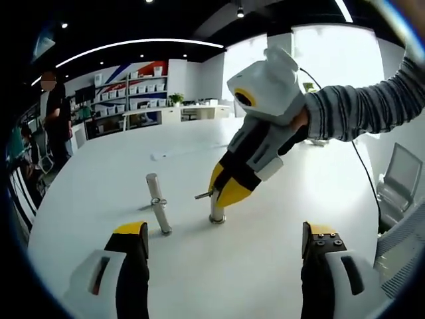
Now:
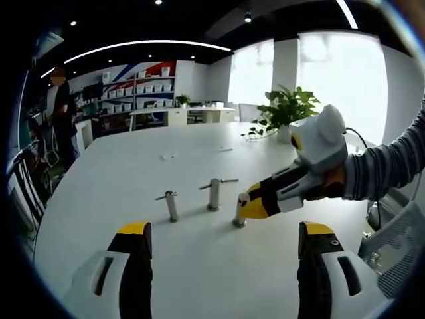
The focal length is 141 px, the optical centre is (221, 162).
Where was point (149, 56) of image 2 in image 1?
[141, 56]
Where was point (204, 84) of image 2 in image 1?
[197, 82]
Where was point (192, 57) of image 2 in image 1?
[185, 55]
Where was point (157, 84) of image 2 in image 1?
[149, 84]
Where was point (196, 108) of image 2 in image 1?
[189, 106]
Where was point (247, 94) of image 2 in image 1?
hidden
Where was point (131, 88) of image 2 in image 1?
[123, 89]
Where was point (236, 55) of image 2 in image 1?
[228, 52]
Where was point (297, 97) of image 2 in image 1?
hidden
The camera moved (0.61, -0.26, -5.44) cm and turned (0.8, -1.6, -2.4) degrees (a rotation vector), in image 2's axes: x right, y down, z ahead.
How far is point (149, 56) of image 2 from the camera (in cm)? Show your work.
In image 1: (141, 56)
Lens distortion: too large to triangulate
Depth ≈ 364.5 cm
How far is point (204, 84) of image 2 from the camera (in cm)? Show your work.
In image 1: (197, 82)
Lens distortion: too large to triangulate
Depth ≈ 518.8 cm
